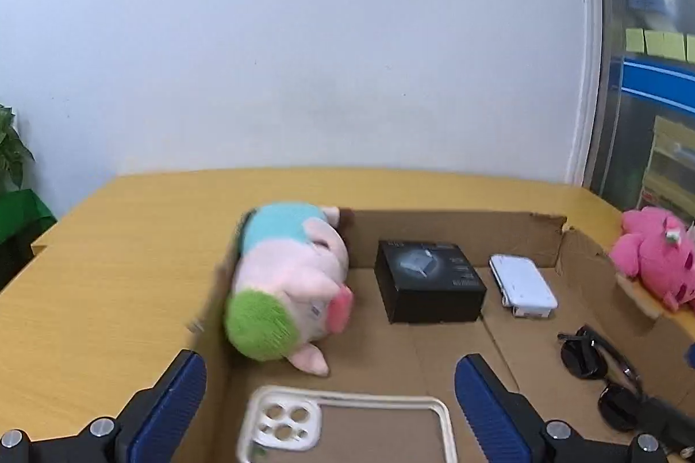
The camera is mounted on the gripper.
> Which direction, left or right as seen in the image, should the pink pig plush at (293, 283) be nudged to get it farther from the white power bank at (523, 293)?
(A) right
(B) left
(B) left
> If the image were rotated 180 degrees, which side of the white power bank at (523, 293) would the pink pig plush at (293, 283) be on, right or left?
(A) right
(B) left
(A) right
